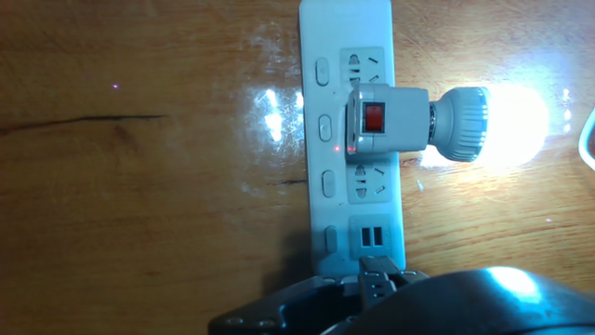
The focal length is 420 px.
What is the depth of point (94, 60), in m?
0.343
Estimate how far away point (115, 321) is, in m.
0.344
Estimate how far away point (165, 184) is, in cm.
34.5
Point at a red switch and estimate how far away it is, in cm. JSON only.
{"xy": [375, 113], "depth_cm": 25.4}
